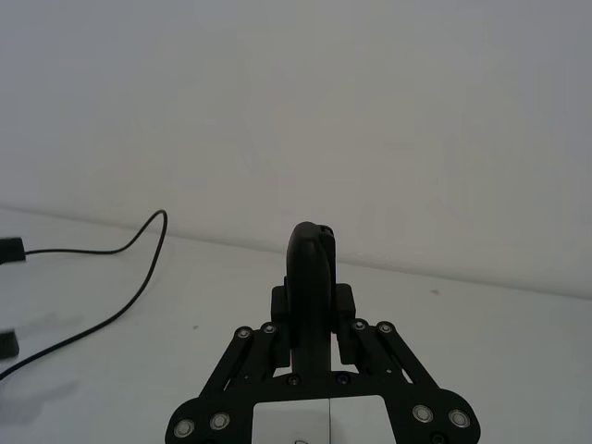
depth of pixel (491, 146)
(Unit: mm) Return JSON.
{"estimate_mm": 424}
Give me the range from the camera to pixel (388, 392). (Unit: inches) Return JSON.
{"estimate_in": 4.3}
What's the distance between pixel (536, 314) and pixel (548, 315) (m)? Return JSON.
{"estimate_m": 0.015}
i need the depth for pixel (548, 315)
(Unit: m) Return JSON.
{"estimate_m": 0.421}
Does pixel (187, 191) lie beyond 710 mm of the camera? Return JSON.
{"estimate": false}
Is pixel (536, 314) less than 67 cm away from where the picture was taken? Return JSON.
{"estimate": true}
